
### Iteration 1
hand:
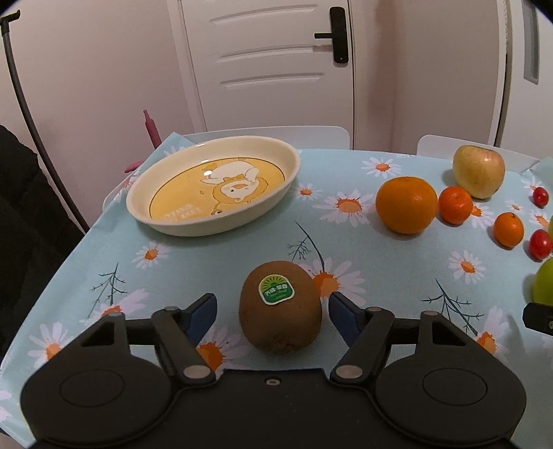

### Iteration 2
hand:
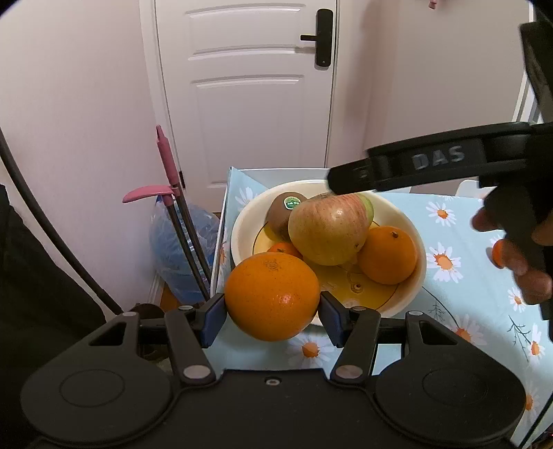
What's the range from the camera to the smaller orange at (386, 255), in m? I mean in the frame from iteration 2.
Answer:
0.216 metres
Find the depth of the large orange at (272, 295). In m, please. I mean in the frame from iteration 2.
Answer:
0.127 metres
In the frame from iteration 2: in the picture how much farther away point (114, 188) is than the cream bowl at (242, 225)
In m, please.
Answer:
0.492 metres
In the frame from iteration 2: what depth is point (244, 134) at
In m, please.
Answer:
1.167 metres
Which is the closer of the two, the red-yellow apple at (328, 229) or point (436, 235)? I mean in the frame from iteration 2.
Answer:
the red-yellow apple at (328, 229)
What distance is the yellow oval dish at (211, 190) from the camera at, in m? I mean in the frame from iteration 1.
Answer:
0.297 metres
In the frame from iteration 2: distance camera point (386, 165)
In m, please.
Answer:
0.103 metres
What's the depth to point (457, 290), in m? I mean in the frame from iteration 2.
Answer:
0.240 metres
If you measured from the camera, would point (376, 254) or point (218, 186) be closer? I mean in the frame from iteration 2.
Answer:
point (376, 254)
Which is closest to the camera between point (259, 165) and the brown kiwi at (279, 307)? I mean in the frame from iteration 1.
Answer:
the brown kiwi at (279, 307)
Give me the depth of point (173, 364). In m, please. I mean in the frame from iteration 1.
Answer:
0.063 metres
